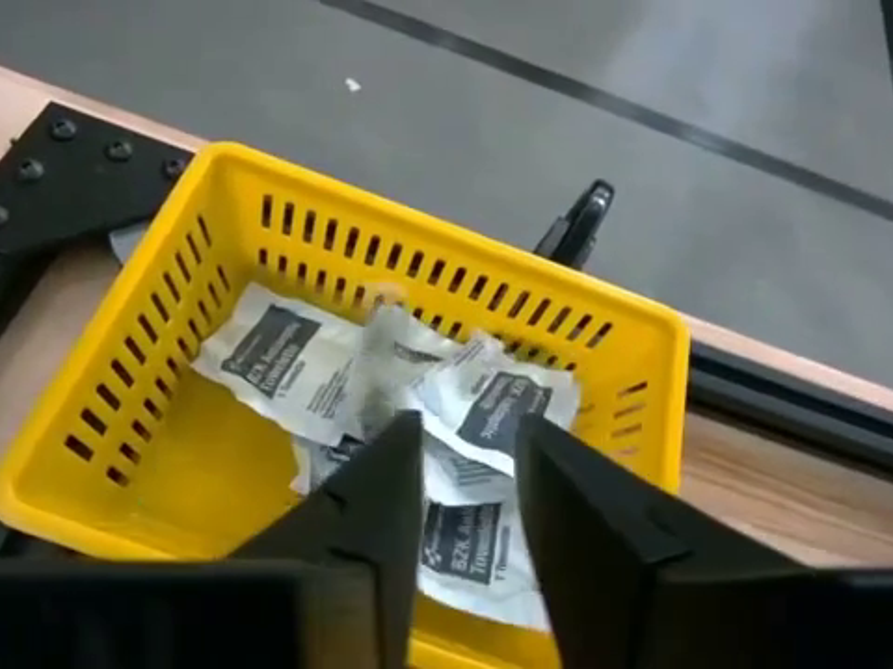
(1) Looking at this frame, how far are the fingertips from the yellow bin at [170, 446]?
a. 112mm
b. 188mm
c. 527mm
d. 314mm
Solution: a
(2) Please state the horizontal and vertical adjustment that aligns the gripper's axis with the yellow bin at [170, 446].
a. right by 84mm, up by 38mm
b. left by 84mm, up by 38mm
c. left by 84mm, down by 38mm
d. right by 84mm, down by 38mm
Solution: c
